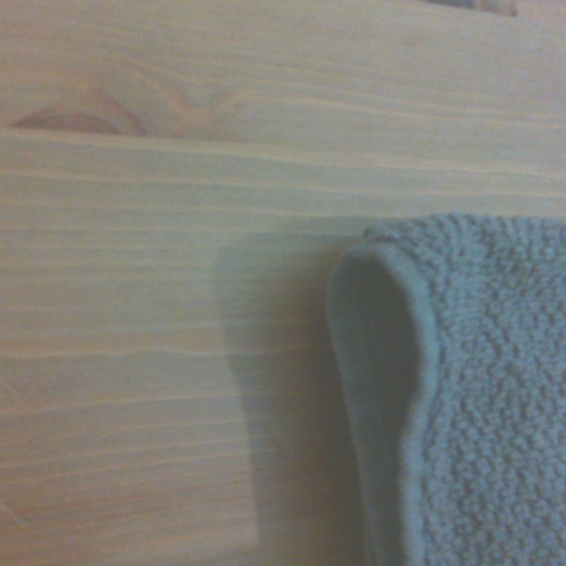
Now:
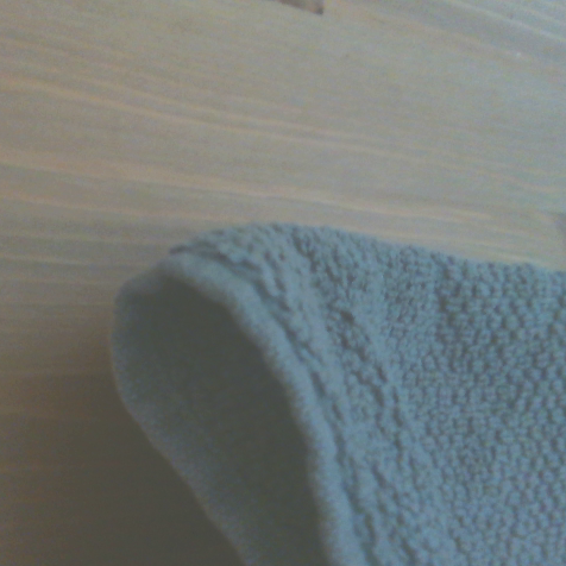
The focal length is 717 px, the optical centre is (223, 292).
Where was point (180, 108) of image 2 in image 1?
[414, 107]
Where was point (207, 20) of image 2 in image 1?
[429, 32]
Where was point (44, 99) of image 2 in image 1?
[319, 110]
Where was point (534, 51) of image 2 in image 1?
out of view
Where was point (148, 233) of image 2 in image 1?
[399, 209]
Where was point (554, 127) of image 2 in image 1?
out of view
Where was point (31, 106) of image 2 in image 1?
[311, 117]
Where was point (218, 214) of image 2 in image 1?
[449, 190]
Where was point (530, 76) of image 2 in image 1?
out of view
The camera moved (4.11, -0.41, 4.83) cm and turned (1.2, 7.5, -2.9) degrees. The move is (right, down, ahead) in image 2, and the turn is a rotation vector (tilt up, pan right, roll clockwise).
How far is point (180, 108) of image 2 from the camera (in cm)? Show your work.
Same point in image 1: (414, 107)
Lens distortion: small
With the camera's turn undone = (414, 107) rotated by (-1.2, -7.5, 2.9) degrees = (324, 135)
Disparity in x = 324 - 180 = 144 px
Pixels from centre = 324 - 223 = 101 px
Depth = (focal length * move right - pixels from centre * move ahead) / disparity = (717 * 4.11 - 101 * 4.83) / 144 = (2946.87 - 487.83) / 144 = 2459.04 / 144 = 17.1 cm
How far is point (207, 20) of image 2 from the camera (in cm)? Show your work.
Same point in image 1: (429, 32)
Lens distortion: small
With the camera's turn undone = (429, 32) rotated by (-1.2, -7.5, 2.9) degrees = (341, 64)
Disparity in x = 341 - 207 = 134 px
Pixels from centre = 341 - 223 = 118 px
Depth = (focal length * move right - pixels from centre * move ahead) / disparity = (717 * 4.11 - 118 * 4.83) / 134 = (2946.87 - 569.94) / 134 = 2376.93 / 134 = 17.7 cm
